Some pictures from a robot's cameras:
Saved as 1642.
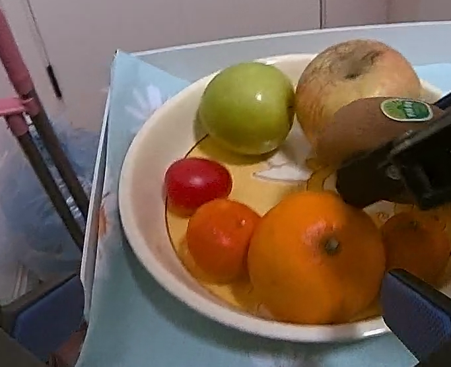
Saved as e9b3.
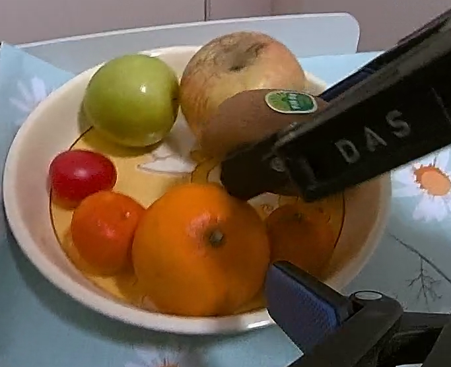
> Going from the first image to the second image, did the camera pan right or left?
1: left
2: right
2
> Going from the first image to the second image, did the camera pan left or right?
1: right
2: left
1
